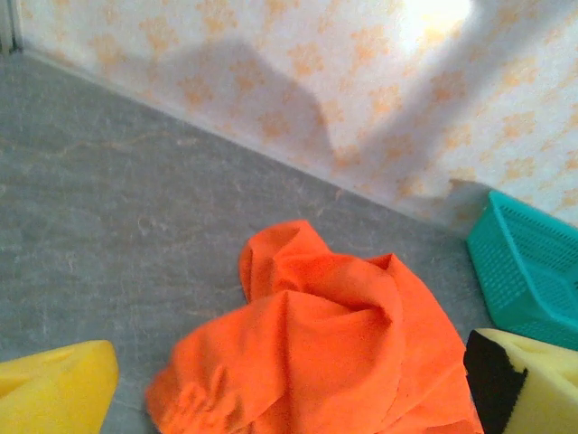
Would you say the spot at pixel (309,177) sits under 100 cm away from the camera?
yes

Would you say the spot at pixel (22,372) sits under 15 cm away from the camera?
yes

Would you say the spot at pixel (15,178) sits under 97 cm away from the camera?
yes

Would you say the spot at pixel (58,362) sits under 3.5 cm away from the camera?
no

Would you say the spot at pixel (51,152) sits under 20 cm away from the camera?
no

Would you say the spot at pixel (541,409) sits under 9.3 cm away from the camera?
yes

